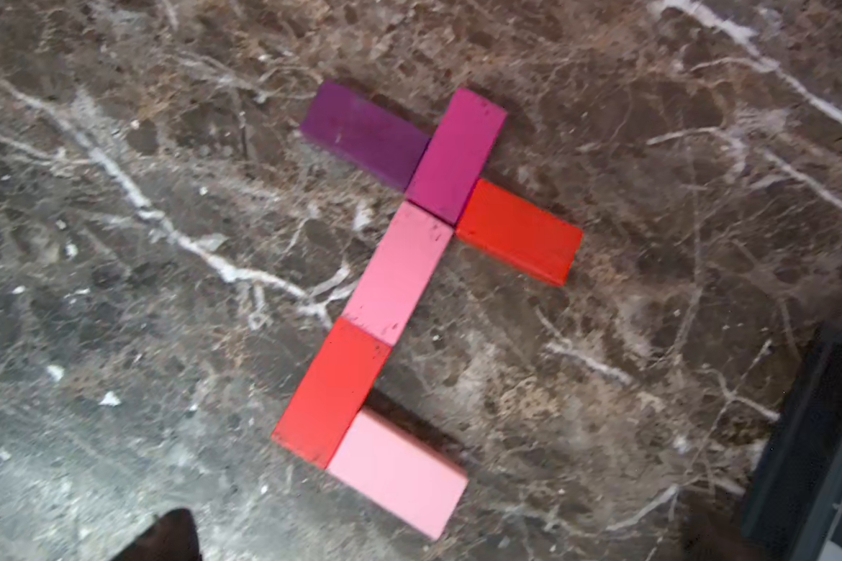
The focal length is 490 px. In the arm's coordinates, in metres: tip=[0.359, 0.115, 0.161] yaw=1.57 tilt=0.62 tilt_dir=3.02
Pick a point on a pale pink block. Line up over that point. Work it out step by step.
Pale pink block: pixel (386, 464)
Going straight down, the gripper lands at: (413, 412)
Gap right in the picture: about -0.013 m
Gap up in the picture: about -0.020 m
Picture right, in the arm's axes = (cos(yaw), sin(yaw)) = (cos(1.57), sin(1.57)) = (0.001, 1.000)
Picture up, in the arm's axes = (-sin(yaw), cos(yaw)) = (-1.000, 0.001)
Move = gap right * picture right + gap up * picture up = -0.013 * (0.001, 1.000) + (-0.020) * (-1.000, 0.001) = (0.020, -0.013) m
Goal = tip + move = (0.359, 0.115) + (0.020, -0.013) = (0.379, 0.102) m
Length of the move = sqrt(0.020^2 + (-0.013)^2) = 0.024 m
Lined up already (within 0.02 m)? 0.024 >= 0.02, so no
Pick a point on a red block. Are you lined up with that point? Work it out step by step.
Red block: pixel (352, 356)
Going straight down, the gripper lands at: (413, 412)
Gap right in the picture: about -0.030 m
Gap up in the picture: about 0.027 m
Picture right, in the arm's axes = (cos(yaw), sin(yaw)) = (cos(1.57), sin(1.57)) = (0.001, 1.000)
Picture up, in the arm's axes = (-sin(yaw), cos(yaw)) = (-1.000, 0.001)
Move = gap right * picture right + gap up * picture up = -0.030 * (0.001, 1.000) + 0.027 * (-1.000, 0.001) = (-0.027, -0.030) m
Goal = tip + move = (0.359, 0.115) + (-0.027, -0.030) = (0.332, 0.085) m
Length of the move = sqrt((-0.027)^2 + (-0.030)^2) = 0.040 m
Lined up (within 0.02 m)? 0.040 >= 0.02, so no
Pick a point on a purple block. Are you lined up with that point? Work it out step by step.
Purple block: pixel (348, 125)
Going straight down, the gripper lands at: (413, 412)
Gap right in the picture: about -0.035 m
Gap up in the picture: about 0.131 m
Picture right, in the arm's axes = (cos(yaw), sin(yaw)) = (cos(1.57), sin(1.57)) = (0.001, 1.000)
Picture up, in the arm's axes = (-sin(yaw), cos(yaw)) = (-1.000, 0.001)
Move = gap right * picture right + gap up * picture up = -0.035 * (0.001, 1.000) + 0.131 * (-1.000, 0.001) = (-0.131, -0.035) m
Goal = tip + move = (0.359, 0.115) + (-0.131, -0.035) = (0.228, 0.080) m
Length of the move = sqrt((-0.131)^2 + (-0.035)^2) = 0.136 m
Lined up (within 0.02 m)? 0.136 >= 0.02, so no
